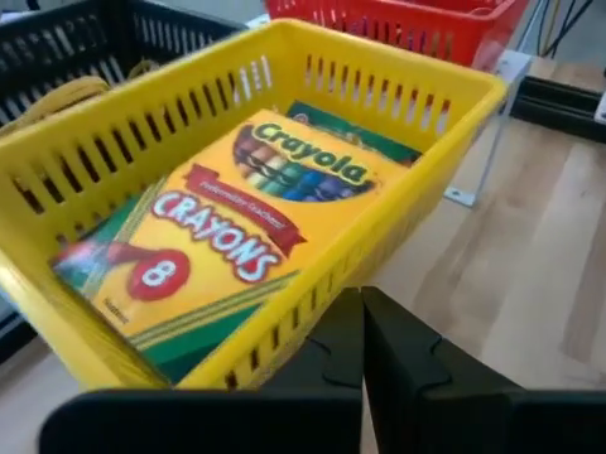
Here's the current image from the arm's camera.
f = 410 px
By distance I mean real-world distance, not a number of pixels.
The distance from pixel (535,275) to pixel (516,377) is 0.093 m.
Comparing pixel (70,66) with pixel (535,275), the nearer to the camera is pixel (70,66).
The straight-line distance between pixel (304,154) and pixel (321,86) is 0.052 m.
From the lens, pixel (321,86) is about 0.193 m away.
